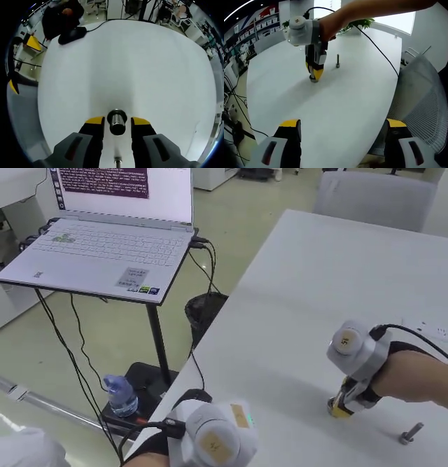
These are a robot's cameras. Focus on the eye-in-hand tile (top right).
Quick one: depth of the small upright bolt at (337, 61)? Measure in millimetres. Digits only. 354
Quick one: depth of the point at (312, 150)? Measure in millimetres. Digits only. 147
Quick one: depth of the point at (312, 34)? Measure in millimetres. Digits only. 171
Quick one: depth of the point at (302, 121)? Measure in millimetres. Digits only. 200
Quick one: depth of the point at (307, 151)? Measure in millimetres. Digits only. 143
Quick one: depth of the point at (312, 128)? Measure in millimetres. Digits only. 188
